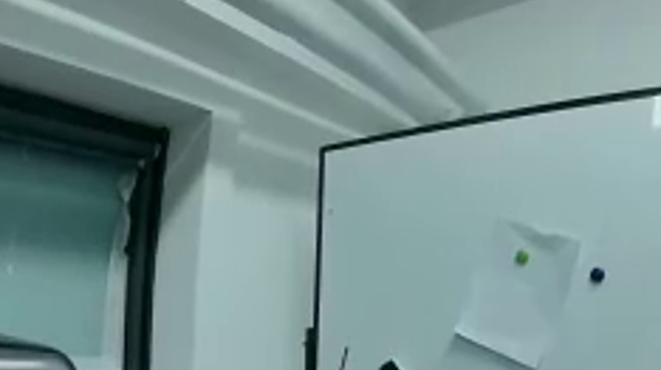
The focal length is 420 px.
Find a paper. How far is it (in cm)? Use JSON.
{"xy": [509, 309], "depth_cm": 93.5}
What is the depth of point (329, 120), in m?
1.752
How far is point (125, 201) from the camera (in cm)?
136.1
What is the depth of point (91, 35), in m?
0.994
